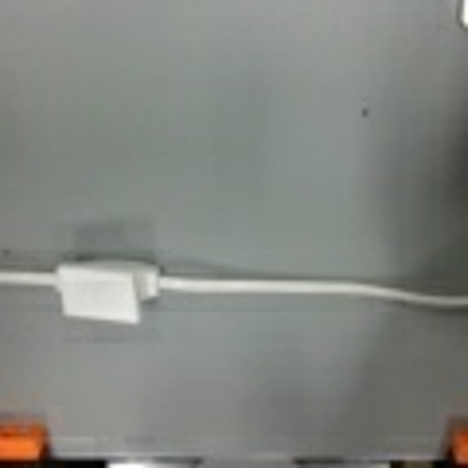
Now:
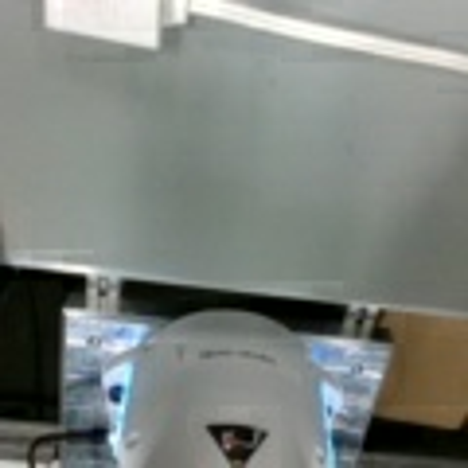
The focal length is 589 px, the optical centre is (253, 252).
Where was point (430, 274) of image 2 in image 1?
[377, 430]
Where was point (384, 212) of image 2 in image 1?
[328, 389]
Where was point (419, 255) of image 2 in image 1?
[363, 417]
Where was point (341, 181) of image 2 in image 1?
[290, 372]
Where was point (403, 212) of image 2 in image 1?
[343, 388]
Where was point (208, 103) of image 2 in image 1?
[183, 333]
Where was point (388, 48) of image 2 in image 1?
[301, 287]
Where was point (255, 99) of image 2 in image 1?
[216, 327]
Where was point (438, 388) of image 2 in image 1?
out of view
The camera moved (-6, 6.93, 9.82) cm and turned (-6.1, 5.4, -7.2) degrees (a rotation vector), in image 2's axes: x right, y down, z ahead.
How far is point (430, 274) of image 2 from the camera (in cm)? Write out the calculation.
Match in image 1: (377, 430)
Lens distortion: small
Corrected for the turn = (377, 430) rotated by (6.1, -5.4, 7.2) degrees = (299, 372)
Parallax in x = 299 - 430 = -131 px
Pixels from centre = 299 - 253 = 46 px
Depth = (focal length * move right - pixels from centre * move ahead) / parallax = (589 * (-6) - 46 * 9.82) / (-131) = (-3534 - 451.72) / (-131) = -3985.72 / (-131) = 30.4 cm
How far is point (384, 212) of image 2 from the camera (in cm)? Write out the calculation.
Match in image 1: (328, 389)
Lens distortion: small
Corrected for the turn = (328, 389) rotated by (6.1, -5.4, 7.2) degrees = (258, 328)
Parallax in x = 258 - 384 = -126 px
Pixels from centre = 258 - 253 = 5 px
Depth = (focal length * move right - pixels from centre * move ahead) / parallax = (589 * (-6) - 5 * 9.82) / (-126) = (-3534 - 49.1) / (-126) = -3583.1 / (-126) = 28.4 cm
